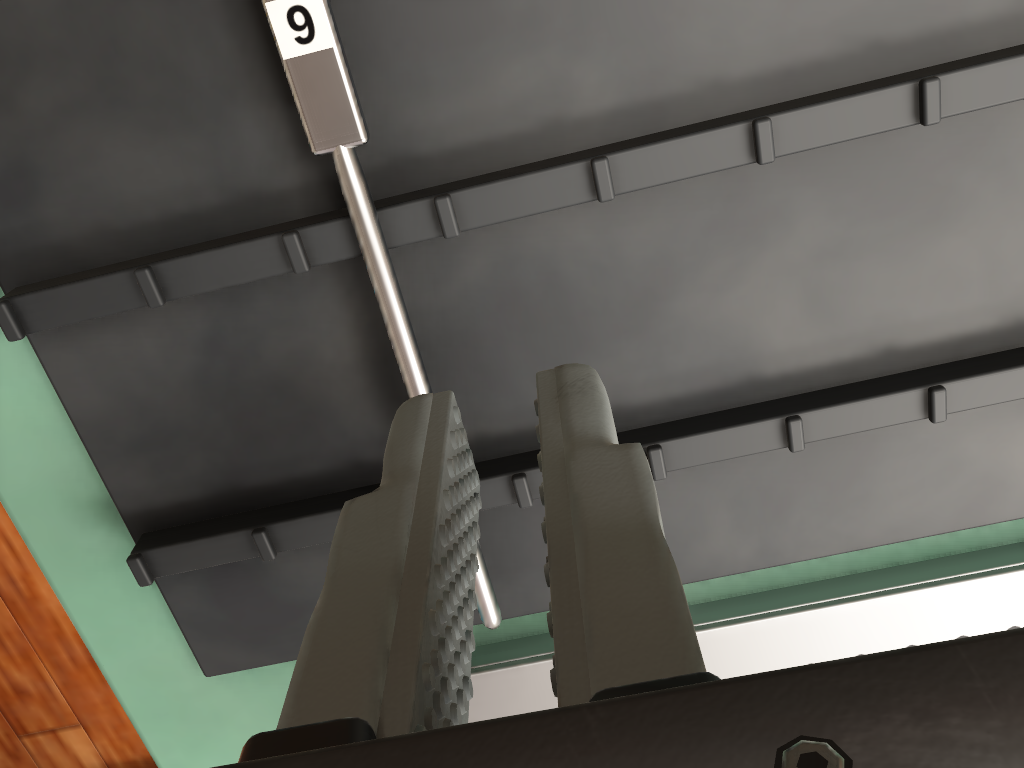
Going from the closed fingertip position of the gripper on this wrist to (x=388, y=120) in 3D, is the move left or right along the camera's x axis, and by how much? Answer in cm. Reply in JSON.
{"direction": "left", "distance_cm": 2.7}

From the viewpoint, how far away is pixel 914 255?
0.22 metres

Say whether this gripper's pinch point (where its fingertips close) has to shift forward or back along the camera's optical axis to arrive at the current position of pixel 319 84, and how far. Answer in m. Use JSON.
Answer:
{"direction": "forward", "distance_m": 0.030}

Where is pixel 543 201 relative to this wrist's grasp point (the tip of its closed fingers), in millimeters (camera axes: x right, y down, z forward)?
(8, -49, 47)

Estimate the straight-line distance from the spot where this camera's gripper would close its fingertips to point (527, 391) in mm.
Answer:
80

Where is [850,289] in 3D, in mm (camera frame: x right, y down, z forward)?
(85, -24, 221)

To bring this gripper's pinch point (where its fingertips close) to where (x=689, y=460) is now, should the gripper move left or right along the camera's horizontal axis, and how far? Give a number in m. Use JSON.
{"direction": "right", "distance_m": 0.047}

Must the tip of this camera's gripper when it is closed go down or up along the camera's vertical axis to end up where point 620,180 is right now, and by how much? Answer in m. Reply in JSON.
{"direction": "up", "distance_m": 0.054}

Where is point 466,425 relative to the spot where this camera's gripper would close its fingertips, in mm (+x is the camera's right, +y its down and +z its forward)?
(-11, 3, 84)

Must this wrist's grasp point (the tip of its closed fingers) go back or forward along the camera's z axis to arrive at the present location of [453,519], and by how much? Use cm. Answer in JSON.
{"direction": "back", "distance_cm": 2.9}

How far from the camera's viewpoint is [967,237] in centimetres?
21.5

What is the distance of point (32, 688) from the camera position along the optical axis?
137.0 cm

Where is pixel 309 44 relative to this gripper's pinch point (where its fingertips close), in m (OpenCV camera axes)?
(-0.040, -0.077, 0.026)

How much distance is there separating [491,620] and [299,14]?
161mm

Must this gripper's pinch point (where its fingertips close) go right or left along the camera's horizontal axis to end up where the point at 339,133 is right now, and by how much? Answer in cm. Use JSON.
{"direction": "left", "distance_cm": 3.6}

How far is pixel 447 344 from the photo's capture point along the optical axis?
226 mm

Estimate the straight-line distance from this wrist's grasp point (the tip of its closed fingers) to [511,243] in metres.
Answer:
0.07

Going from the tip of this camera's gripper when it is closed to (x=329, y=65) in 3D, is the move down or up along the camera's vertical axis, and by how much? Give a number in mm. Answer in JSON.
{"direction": "up", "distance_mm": 73}
